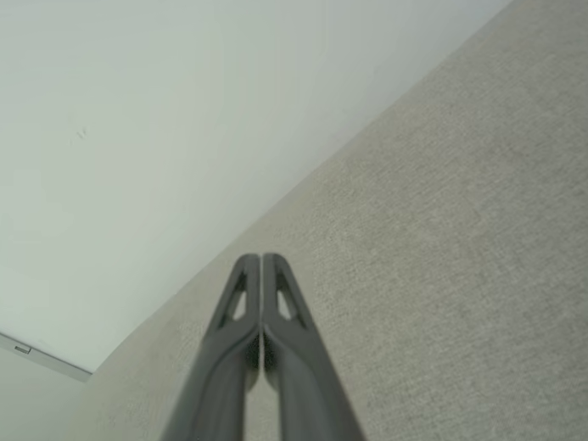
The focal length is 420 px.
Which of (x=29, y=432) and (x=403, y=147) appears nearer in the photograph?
(x=403, y=147)

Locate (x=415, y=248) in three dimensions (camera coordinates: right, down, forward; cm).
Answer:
(7.7, 1.8, 27.4)

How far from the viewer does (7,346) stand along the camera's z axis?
1020 mm

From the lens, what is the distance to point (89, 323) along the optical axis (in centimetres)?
94.9

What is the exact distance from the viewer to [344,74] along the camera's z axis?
24.32 inches

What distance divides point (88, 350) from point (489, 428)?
1.061 meters

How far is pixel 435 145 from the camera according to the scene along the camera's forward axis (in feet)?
1.082

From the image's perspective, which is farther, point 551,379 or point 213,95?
point 213,95

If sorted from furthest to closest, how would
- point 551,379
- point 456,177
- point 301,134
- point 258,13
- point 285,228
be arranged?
point 301,134
point 258,13
point 285,228
point 456,177
point 551,379

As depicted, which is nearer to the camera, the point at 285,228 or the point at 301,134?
the point at 285,228

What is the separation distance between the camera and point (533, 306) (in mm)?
198

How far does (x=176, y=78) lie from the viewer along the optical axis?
2.034 ft

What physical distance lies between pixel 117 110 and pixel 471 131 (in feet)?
1.768

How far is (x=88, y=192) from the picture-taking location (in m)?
0.733

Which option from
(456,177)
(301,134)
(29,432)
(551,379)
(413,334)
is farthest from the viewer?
(29,432)

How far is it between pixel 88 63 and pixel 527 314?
646 millimetres

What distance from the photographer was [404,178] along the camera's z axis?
33.3cm

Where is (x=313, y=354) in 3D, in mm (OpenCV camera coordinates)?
(3, 23, 72)

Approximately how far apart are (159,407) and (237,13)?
0.505 meters

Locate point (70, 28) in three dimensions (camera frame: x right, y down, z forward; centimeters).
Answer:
(-32.1, -27.7, 57.9)

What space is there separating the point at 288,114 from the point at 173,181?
0.232 meters

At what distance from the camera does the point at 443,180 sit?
29.7cm

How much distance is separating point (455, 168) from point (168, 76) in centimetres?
47.5
